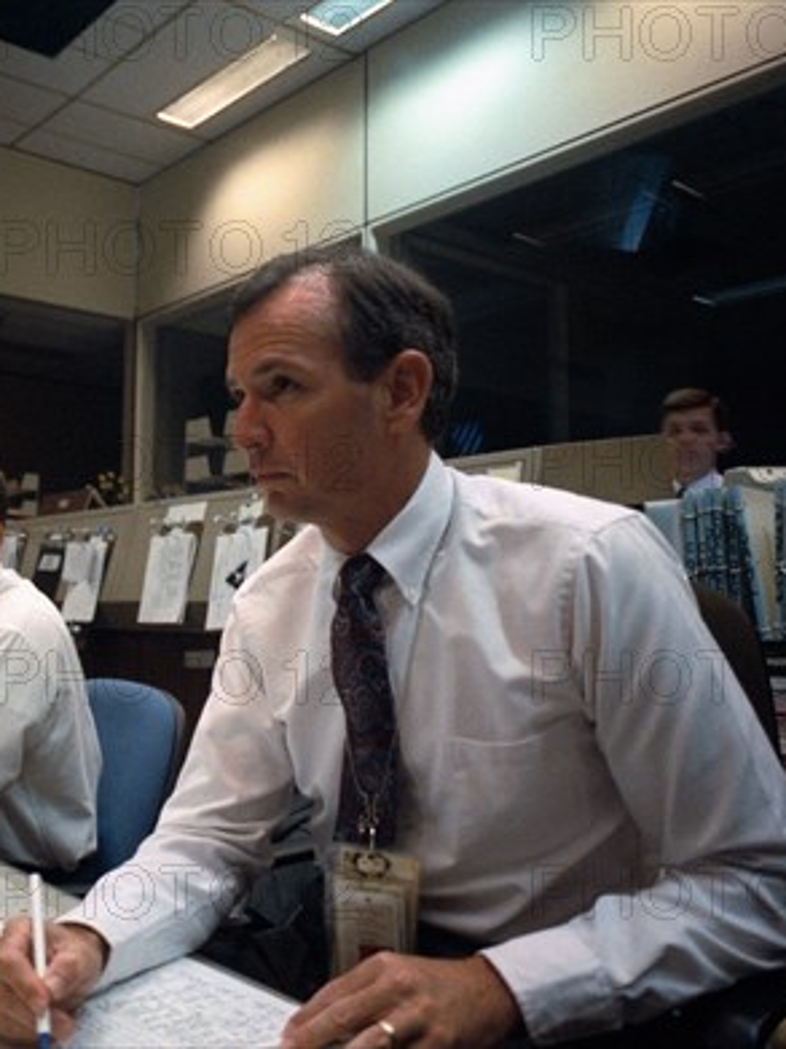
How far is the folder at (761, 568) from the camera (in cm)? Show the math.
Opposite edges: (742, 481), (778, 639)
True size ≈ 31.3 cm
Apparent size = √((778 - 742)² + (639 - 481)²) = 162 px
Focal length ≈ 1000 px
Distance from the camera = focal length × true size / apparent size = 1000 × 31.3 / 162 = 193.2 cm
